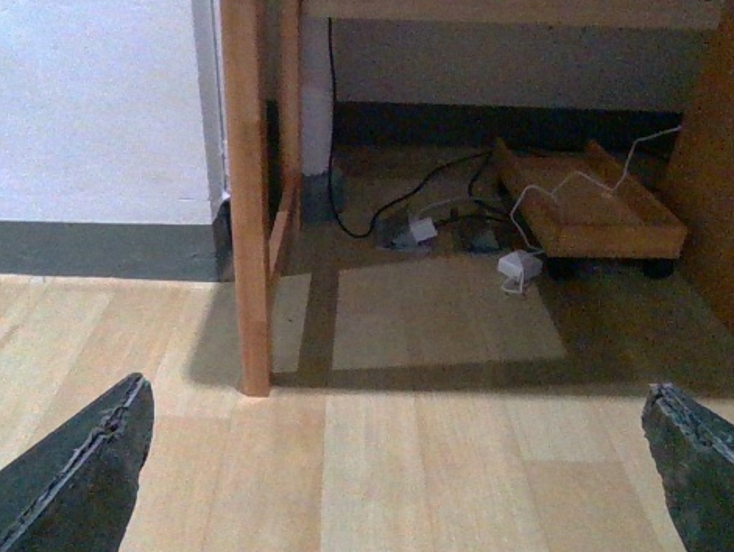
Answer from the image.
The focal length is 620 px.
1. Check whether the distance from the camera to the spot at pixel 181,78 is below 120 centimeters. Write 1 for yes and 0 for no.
1
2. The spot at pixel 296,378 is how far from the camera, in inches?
Around 34.0 inches
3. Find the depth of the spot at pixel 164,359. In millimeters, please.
Around 884 millimeters
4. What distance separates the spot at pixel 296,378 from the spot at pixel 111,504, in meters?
Around 0.788 meters
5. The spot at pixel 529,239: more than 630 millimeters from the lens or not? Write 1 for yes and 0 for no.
1
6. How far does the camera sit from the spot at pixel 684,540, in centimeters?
Around 9.2 centimeters
